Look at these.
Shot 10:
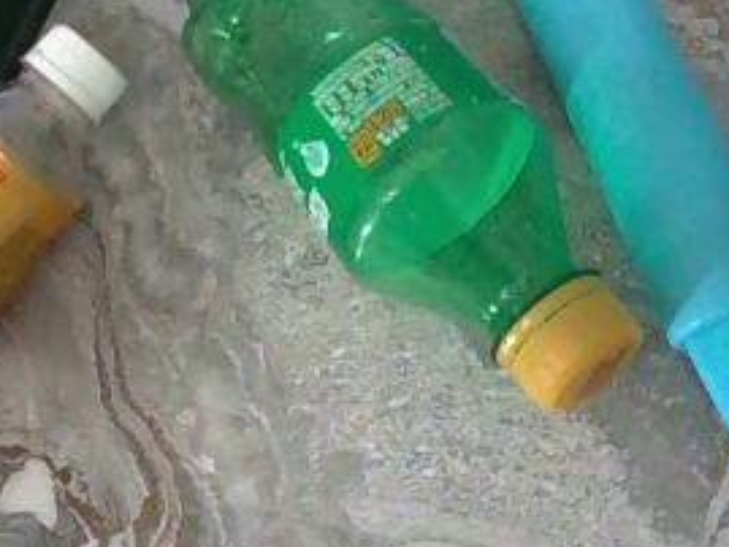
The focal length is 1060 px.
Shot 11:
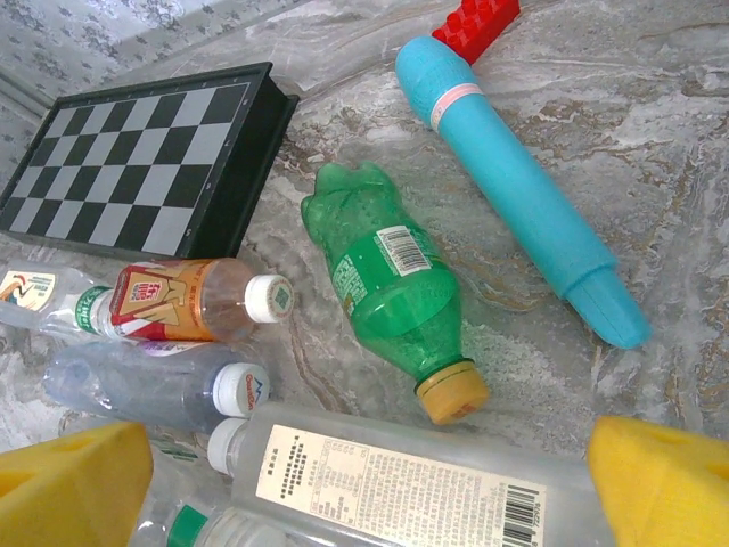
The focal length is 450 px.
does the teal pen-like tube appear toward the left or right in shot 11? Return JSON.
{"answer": "right"}
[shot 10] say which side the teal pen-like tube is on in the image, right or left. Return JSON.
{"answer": "right"}
